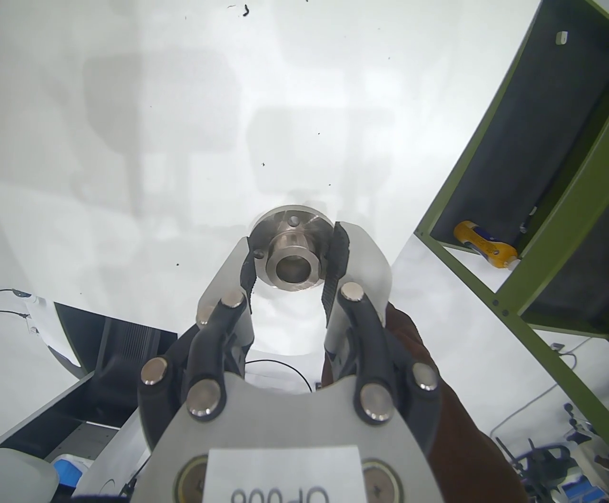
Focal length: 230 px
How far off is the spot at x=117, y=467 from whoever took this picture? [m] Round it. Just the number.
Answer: 0.43
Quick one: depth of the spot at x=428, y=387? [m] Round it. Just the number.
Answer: 0.06
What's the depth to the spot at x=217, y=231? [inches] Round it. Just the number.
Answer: 5
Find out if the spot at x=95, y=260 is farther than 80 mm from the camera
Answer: Yep.
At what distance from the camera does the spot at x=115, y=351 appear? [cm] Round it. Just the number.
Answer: 62
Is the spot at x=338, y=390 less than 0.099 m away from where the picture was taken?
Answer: Yep.
